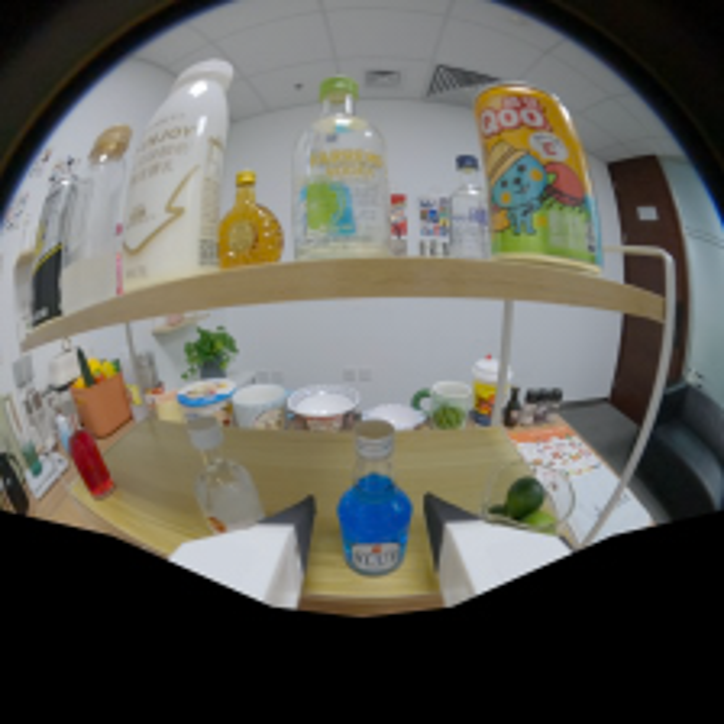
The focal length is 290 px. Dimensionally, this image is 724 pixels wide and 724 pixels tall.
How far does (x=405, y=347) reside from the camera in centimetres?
196.8

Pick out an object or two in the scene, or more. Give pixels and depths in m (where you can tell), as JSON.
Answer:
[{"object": "yellow cartoon-printed can", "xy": [538, 179], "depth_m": 0.070}, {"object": "amber bottle", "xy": [250, 227], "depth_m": 0.187}, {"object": "wooden desk", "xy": [147, 470], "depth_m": 0.216}, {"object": "shelf", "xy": [357, 279], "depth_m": 0.071}, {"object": "white carton", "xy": [179, 169], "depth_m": 0.076}, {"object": "clear bottle", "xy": [218, 470]}]

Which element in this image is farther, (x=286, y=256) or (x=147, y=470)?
(x=286, y=256)

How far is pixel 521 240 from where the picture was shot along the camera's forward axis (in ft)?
0.279

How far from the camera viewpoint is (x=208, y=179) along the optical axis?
0.316 ft

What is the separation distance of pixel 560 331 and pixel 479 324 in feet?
2.524

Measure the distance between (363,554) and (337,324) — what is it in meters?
1.853

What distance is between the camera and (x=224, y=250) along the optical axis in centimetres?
19.2

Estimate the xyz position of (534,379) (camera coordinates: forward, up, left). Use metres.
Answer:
(2.006, -0.130, -1.415)

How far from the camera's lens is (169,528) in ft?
0.500

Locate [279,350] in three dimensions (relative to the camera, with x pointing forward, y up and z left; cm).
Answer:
(199.9, 9.7, 60.1)

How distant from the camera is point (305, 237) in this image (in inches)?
3.55

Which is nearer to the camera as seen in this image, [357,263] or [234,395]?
[357,263]

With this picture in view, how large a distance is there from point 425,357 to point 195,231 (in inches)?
77.17

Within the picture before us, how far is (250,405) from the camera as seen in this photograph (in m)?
0.516

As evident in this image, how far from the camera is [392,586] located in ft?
0.418

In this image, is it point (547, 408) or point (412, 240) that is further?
point (412, 240)

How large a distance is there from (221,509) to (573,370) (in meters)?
2.667
